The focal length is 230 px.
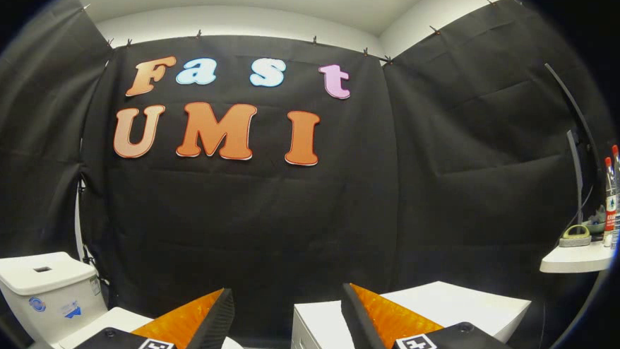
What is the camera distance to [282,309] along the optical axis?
1010mm

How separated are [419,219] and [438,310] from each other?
713 millimetres

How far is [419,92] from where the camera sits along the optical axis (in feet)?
3.74

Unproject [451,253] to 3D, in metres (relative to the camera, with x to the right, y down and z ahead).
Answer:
(0.687, 0.404, 0.863)

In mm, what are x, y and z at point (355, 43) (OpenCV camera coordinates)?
(396, -1228, 1525)

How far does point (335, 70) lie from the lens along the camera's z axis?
130.2cm

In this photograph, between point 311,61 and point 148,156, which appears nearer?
point 148,156

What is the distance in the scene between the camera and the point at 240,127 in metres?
1.11

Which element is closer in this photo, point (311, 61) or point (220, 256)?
point (220, 256)

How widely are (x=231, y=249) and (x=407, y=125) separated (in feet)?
4.05

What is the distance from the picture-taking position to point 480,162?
79.2cm

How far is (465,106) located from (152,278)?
194.5 cm

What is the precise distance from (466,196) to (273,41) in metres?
1.51

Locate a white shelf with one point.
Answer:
[576,259]

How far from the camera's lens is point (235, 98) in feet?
3.72

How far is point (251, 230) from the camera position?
1.05m

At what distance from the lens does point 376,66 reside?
1.40m
